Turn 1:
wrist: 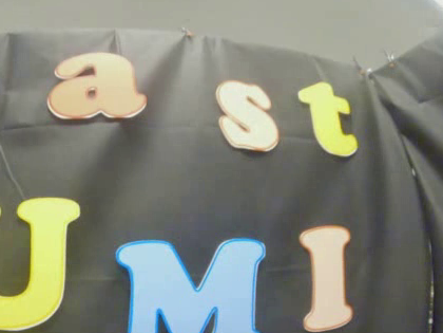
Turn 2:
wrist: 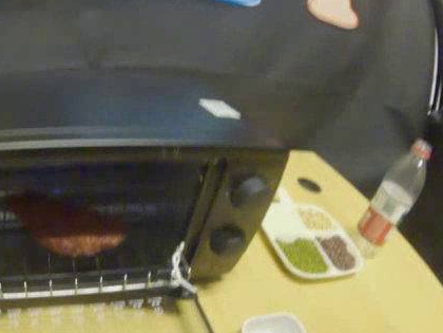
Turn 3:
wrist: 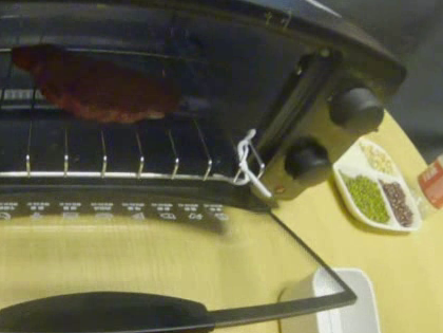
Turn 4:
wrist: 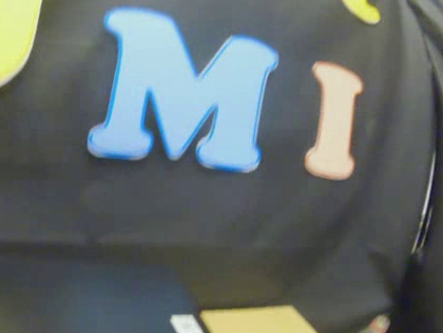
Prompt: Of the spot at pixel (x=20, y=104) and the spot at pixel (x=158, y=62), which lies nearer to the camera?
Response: the spot at pixel (x=20, y=104)

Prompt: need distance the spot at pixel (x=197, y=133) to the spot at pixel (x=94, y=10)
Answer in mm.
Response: roughly 317 mm

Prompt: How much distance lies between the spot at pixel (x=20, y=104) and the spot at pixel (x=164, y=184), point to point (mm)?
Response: roughly 302 mm

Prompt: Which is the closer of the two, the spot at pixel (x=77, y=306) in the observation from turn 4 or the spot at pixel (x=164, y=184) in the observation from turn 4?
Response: the spot at pixel (x=77, y=306) in the observation from turn 4

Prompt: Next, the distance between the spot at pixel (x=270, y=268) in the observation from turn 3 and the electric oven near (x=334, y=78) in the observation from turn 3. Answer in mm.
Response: roughly 164 mm

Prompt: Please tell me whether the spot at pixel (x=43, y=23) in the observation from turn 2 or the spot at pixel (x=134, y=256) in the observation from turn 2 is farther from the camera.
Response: the spot at pixel (x=43, y=23) in the observation from turn 2

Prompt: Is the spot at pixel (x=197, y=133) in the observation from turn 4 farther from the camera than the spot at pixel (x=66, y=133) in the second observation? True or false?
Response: true

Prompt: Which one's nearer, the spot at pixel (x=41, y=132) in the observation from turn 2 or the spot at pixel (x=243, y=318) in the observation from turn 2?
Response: the spot at pixel (x=41, y=132) in the observation from turn 2

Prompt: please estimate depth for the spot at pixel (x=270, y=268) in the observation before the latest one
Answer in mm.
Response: roughly 257 mm

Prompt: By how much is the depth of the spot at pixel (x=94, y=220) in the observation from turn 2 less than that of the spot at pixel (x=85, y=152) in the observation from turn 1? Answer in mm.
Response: 445 mm

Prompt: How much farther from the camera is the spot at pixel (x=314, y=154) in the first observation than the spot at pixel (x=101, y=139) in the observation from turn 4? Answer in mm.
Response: 402 mm

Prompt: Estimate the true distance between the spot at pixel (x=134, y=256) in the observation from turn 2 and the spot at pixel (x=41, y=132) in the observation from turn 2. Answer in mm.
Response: roughly 159 mm

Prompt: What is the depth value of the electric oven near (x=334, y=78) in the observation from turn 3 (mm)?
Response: roughly 190 mm

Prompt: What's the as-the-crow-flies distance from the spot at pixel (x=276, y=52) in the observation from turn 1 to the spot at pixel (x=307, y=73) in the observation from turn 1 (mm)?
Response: roughly 127 mm

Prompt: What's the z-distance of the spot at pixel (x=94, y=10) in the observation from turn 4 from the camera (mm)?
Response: roughly 522 mm

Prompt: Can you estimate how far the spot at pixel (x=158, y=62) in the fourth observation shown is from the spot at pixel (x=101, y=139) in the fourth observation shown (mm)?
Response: roughly 194 mm

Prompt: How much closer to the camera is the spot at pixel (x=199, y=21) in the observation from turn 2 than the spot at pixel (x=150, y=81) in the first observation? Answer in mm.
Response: 322 mm

